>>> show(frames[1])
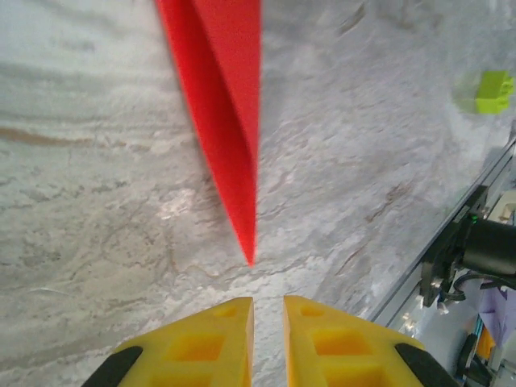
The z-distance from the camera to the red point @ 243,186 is 113 mm.
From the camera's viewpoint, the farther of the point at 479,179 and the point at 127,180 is the point at 479,179.
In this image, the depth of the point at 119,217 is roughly 88 mm.
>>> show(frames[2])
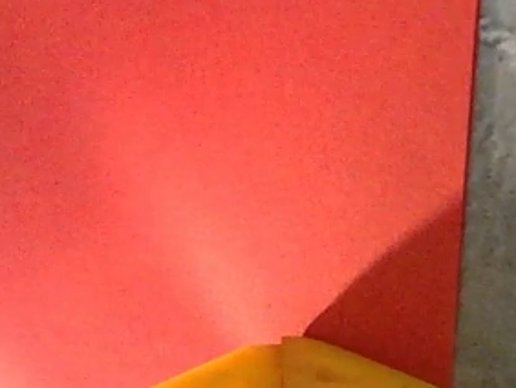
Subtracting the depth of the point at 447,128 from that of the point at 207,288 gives 30 mm.
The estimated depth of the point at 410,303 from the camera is 82 mm.
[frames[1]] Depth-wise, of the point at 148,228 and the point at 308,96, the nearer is the point at 148,228.
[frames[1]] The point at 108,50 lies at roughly 77 mm from the camera.
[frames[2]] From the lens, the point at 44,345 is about 133 mm away.
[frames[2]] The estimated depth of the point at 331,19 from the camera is 74 mm.
